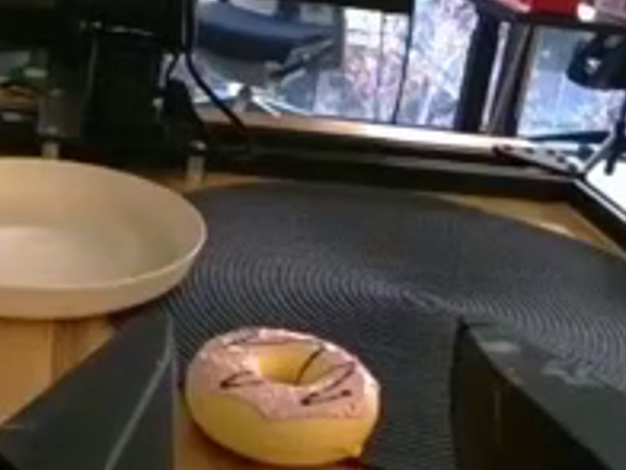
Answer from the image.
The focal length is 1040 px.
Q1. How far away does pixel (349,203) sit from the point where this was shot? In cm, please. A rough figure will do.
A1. roughly 73 cm

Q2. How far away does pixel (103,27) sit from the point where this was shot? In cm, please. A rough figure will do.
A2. roughly 73 cm

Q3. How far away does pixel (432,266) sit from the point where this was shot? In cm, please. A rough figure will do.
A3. roughly 65 cm

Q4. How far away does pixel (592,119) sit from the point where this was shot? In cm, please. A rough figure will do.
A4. roughly 365 cm

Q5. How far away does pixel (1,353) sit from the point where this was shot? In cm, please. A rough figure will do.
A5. roughly 47 cm

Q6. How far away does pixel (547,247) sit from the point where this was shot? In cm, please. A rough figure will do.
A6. roughly 71 cm

